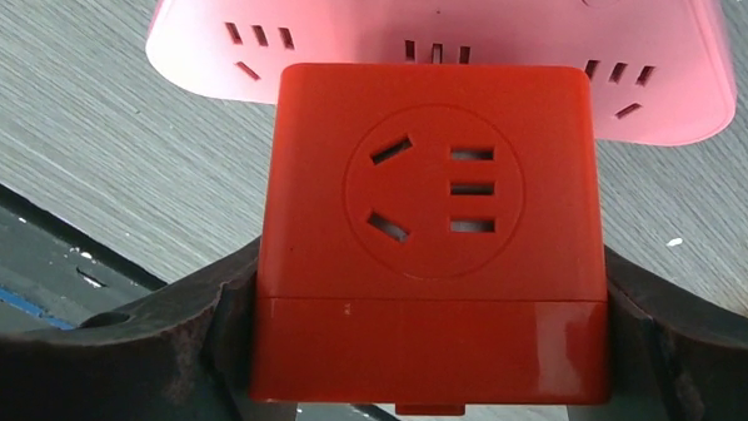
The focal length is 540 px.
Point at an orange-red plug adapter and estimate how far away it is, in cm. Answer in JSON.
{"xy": [429, 308], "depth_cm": 9.0}
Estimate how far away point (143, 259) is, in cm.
24.1
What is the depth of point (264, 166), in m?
0.20
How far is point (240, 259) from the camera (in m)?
0.10
